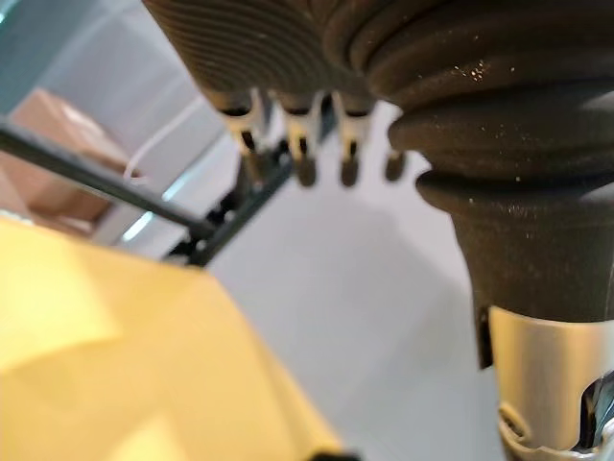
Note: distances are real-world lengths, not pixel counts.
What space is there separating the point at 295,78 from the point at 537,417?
0.371ft

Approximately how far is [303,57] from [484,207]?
0.218ft

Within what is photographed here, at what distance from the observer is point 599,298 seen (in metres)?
0.055

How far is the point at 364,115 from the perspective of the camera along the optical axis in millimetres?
123

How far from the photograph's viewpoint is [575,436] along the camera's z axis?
6.6cm

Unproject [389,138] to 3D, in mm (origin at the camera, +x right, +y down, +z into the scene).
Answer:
(18, -25, 73)

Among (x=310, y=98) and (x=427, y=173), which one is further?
(x=310, y=98)

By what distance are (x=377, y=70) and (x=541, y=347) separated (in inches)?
2.71

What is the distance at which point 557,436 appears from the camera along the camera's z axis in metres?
0.067

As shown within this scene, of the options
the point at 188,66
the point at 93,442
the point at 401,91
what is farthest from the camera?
the point at 93,442

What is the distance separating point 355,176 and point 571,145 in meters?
0.109

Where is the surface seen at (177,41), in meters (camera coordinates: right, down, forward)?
(-0.039, -0.055, 0.081)

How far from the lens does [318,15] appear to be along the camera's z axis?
0.069 meters

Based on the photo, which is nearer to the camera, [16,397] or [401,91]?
[401,91]

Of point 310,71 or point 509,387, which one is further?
point 310,71

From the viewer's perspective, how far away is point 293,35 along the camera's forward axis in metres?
0.078

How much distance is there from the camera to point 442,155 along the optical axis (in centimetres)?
6.2

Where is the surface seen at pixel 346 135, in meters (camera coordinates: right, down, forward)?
(0.014, -0.048, 0.134)

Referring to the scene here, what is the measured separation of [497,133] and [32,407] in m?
0.179

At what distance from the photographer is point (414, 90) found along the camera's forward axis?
6.0cm

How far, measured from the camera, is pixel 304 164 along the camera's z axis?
168mm

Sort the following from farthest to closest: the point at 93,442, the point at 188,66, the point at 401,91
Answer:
the point at 93,442 → the point at 188,66 → the point at 401,91

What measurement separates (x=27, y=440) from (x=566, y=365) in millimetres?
170
